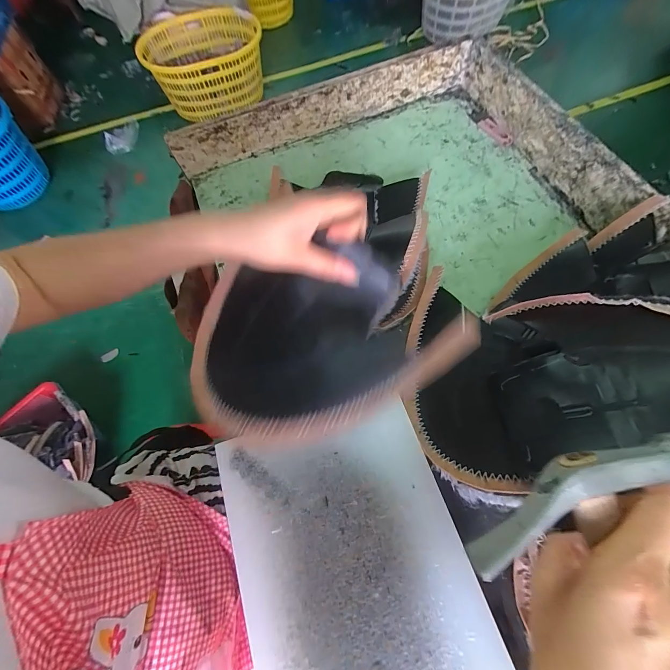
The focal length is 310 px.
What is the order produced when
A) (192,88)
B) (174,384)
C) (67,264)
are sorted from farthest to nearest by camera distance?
(192,88) → (174,384) → (67,264)

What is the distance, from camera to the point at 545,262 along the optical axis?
40.5 centimetres

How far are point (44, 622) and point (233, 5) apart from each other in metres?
2.401

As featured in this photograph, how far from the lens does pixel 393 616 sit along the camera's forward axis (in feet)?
0.847

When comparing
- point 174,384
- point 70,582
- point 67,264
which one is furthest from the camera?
point 174,384

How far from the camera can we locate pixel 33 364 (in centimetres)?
118.0

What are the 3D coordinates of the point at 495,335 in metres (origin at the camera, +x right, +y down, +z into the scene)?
(0.170, 0.000, 0.328)

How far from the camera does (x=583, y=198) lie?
0.443 metres

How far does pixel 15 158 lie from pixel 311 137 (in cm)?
168.8

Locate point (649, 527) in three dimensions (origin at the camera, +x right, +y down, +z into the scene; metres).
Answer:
(0.160, 0.098, 0.158)

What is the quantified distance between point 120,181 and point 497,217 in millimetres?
1833

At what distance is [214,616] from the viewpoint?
0.351 meters

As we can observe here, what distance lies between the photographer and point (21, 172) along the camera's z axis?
4.697 ft

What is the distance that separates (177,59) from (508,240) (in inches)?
85.06

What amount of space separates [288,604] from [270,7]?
9.596 ft

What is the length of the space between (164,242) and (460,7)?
8.211ft

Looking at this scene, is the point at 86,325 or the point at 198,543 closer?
the point at 198,543

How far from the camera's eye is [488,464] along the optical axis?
10.78 inches

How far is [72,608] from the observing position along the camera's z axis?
213mm

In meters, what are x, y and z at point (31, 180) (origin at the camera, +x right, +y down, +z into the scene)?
(-1.440, -0.736, 1.474)

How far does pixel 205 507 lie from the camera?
16.09 inches

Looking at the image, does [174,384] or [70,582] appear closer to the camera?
[70,582]

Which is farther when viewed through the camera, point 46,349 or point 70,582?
point 46,349
